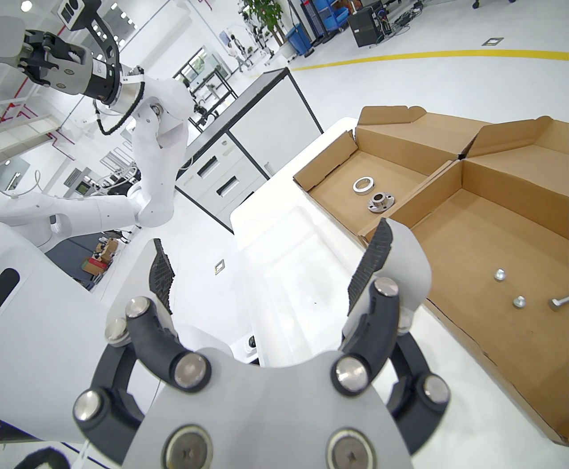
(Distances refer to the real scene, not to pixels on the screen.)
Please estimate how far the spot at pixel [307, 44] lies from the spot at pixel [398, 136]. Approx. 520.7 centimeters
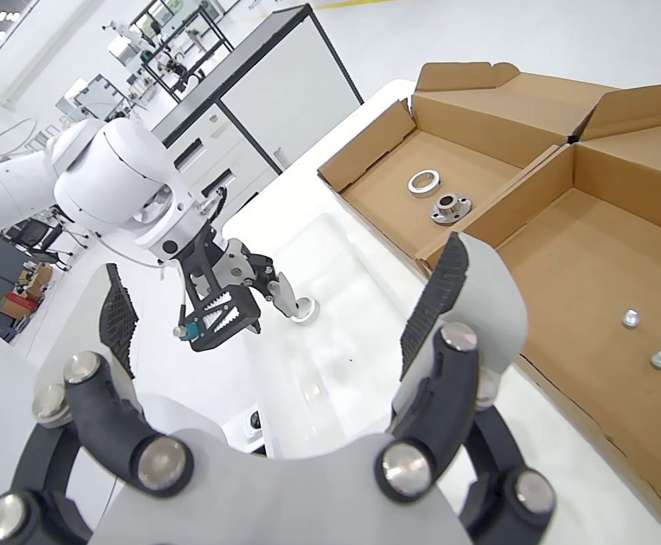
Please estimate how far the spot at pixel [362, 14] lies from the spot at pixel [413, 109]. Approx. 354.8 centimeters
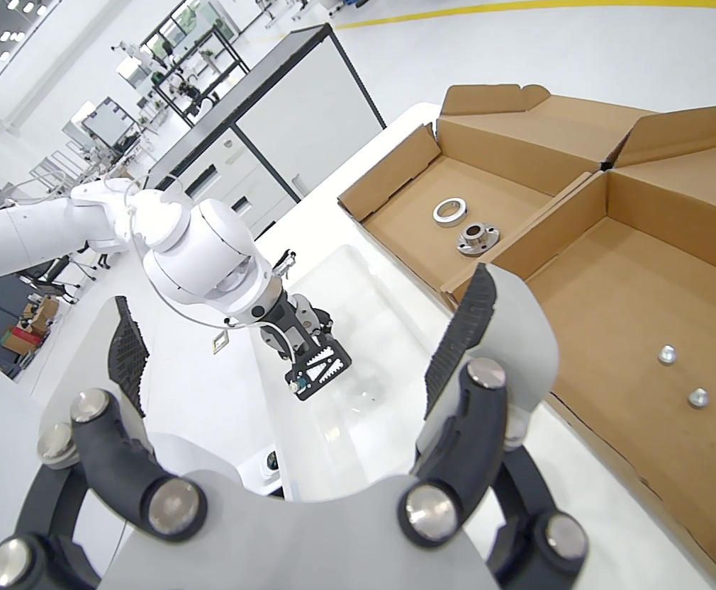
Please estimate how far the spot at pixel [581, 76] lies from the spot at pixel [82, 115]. Approx. 596.1 centimeters
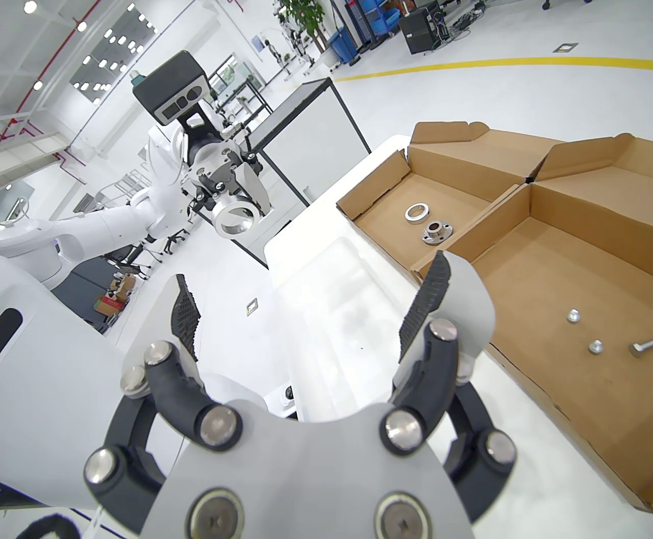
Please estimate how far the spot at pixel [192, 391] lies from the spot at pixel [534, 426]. Approx. 36.0 centimeters
